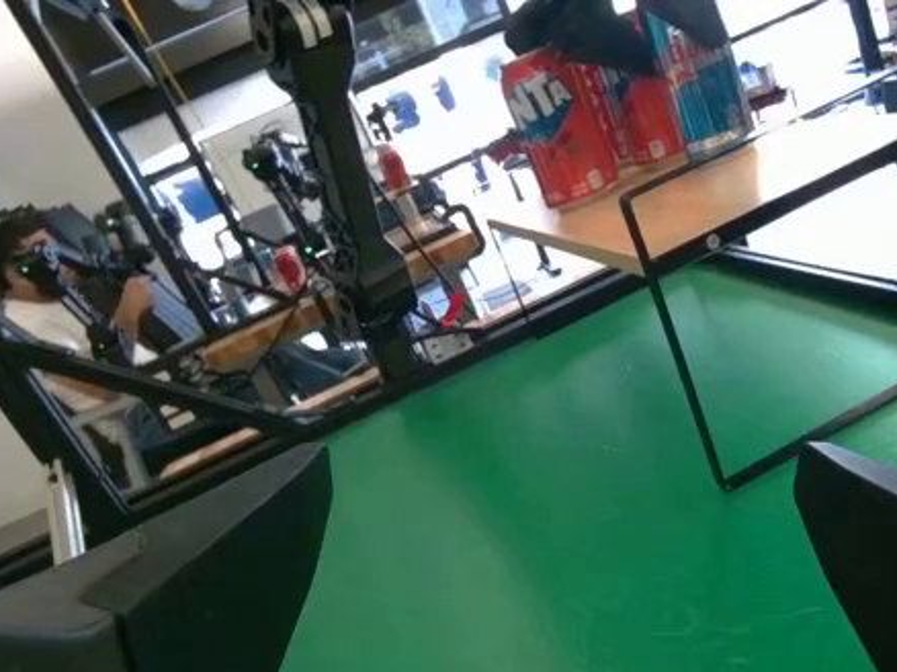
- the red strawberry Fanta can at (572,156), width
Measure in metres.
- About 0.060 m, judging by the image.
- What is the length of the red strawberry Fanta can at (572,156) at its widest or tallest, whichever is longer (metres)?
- It's 0.118 m long.
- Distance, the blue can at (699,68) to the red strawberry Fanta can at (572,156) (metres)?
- 0.117 m or so.
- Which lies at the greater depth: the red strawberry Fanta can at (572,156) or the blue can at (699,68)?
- The red strawberry Fanta can is farther.
